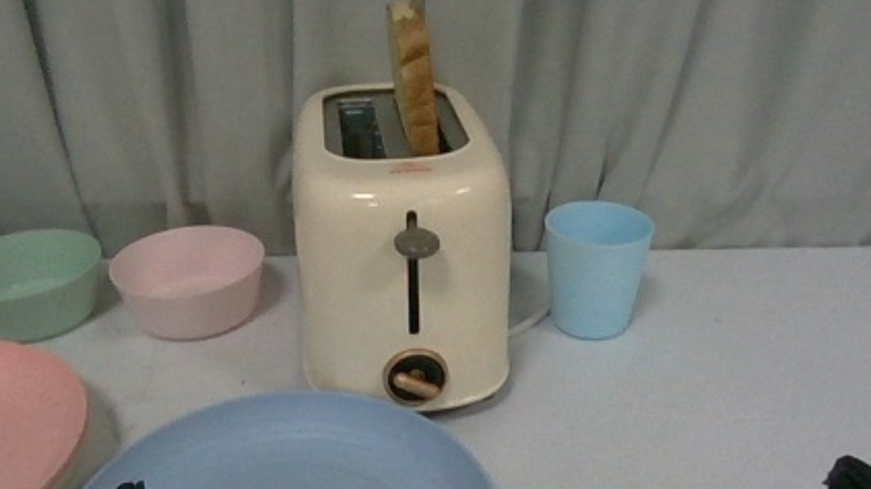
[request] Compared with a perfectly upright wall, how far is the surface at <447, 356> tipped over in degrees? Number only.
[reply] 7
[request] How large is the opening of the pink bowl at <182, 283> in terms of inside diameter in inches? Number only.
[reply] 4.3
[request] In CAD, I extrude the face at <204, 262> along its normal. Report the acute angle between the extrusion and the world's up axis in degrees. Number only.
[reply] 62
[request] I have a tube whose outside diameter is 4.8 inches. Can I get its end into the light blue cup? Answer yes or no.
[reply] no
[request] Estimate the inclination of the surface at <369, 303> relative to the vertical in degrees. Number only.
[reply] 3
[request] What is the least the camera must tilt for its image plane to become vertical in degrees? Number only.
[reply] 26
